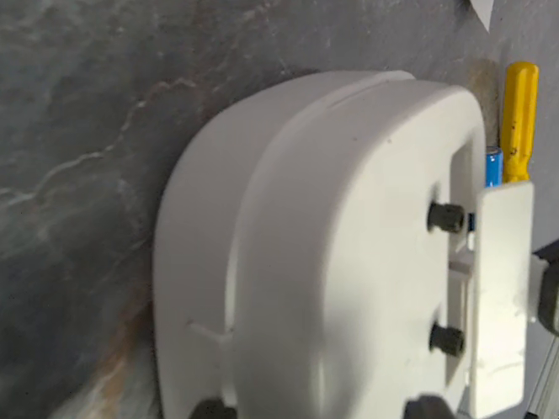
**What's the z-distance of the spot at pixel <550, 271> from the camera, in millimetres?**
132

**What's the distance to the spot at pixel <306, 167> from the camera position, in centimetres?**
9.7

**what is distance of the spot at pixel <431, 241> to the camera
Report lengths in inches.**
4.7

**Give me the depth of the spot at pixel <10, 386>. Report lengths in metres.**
0.095

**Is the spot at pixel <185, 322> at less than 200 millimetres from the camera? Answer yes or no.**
yes

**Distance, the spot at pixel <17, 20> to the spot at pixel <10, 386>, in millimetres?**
52

